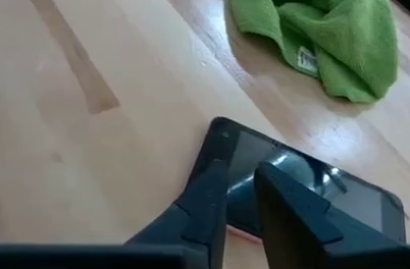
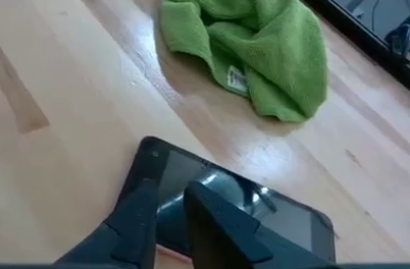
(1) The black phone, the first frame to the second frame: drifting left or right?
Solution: left
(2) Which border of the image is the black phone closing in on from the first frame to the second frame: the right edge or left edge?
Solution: left edge
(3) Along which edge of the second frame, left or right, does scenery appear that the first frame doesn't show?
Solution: right
